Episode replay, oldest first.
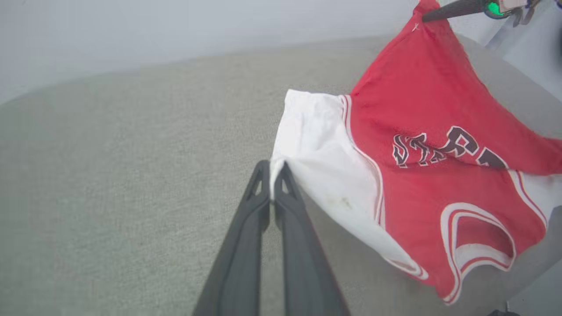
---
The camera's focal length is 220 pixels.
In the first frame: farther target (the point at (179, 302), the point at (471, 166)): The point at (471, 166).
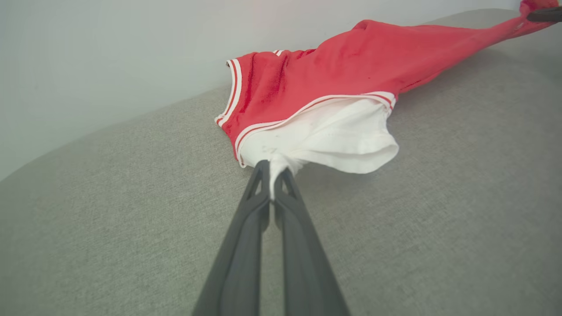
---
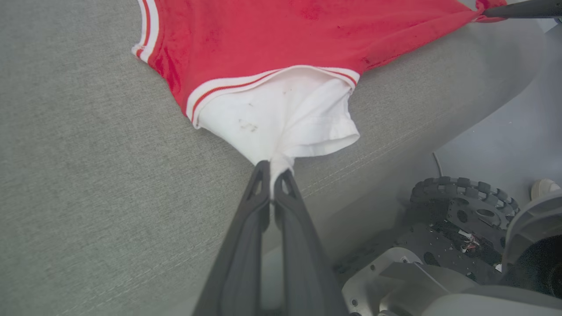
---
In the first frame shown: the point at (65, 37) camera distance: 44 cm.
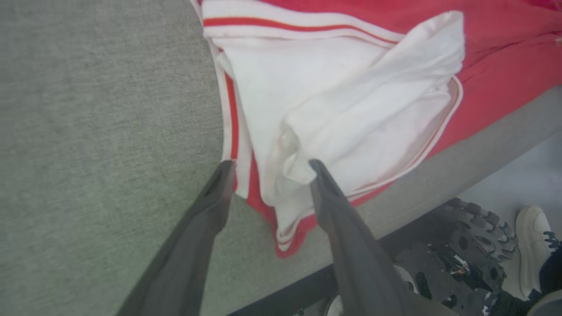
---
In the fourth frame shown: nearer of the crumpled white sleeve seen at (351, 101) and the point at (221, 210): The point at (221, 210).
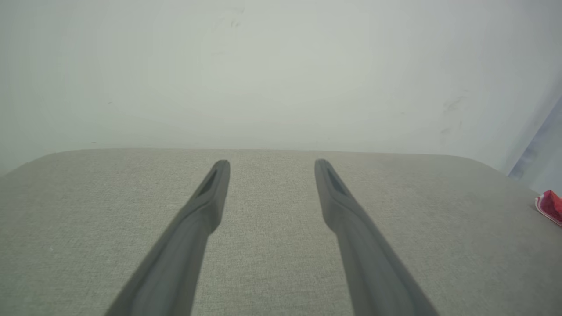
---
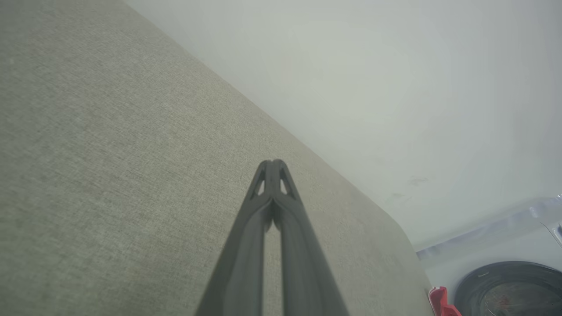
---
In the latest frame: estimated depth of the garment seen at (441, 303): 45 cm.
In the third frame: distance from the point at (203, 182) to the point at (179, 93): 8 cm.
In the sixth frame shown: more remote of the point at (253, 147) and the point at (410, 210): The point at (410, 210).
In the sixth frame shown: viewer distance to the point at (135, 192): 17 cm.
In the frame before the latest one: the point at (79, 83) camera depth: 50 cm.
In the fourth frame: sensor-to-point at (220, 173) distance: 9 cm.
